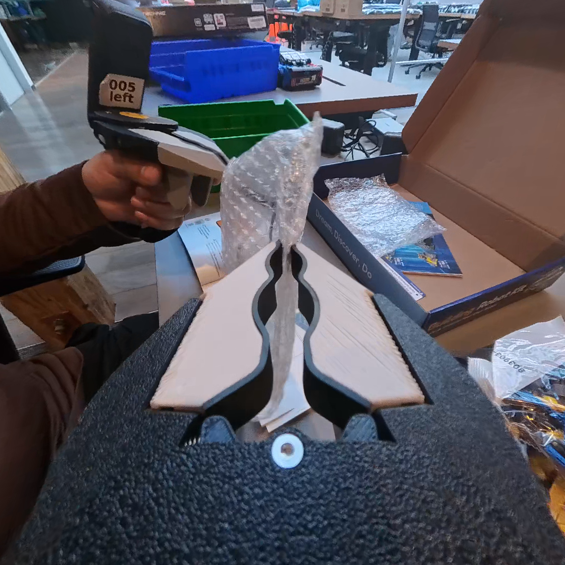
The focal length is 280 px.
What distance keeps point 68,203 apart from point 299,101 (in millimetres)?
610

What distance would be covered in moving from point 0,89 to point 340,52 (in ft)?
13.381

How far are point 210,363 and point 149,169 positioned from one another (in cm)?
22.5

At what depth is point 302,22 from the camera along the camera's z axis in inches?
132.10

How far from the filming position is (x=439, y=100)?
0.460 metres

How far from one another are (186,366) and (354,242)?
0.305 meters

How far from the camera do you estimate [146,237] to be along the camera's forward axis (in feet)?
1.030

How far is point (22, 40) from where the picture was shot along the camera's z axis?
4529 millimetres

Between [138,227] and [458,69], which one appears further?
[458,69]

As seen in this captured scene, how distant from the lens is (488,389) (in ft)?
0.712

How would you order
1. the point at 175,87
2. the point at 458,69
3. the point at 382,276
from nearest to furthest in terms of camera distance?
the point at 382,276 < the point at 458,69 < the point at 175,87

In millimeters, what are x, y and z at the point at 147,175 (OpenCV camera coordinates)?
(-116, -94, 241)

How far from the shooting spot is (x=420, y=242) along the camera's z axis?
0.415 meters

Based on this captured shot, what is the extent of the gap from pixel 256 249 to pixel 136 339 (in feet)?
1.152

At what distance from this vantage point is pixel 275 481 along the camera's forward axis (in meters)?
0.049

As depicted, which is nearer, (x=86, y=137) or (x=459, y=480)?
(x=459, y=480)

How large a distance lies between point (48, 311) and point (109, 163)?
90.2cm

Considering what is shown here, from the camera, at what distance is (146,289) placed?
1289mm

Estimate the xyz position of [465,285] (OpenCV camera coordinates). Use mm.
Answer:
(241, 1, 359)

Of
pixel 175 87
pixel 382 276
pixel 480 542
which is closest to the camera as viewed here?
pixel 480 542

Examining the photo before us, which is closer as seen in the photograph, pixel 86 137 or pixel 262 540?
pixel 262 540

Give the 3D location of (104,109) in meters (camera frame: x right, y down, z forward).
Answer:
(-0.170, -0.167, 0.266)

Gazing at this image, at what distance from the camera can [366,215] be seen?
0.426 metres
